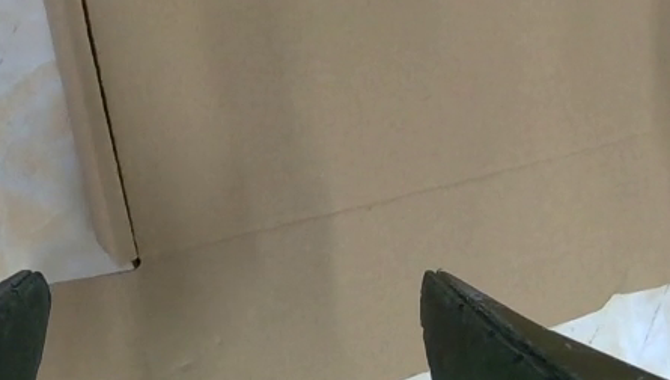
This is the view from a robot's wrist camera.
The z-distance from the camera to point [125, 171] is 172 mm.
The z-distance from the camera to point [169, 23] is 174 mm.
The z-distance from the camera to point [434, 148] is 216 mm.
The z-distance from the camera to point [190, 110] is 178 mm.
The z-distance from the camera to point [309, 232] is 198 mm.
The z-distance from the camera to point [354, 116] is 202 mm.
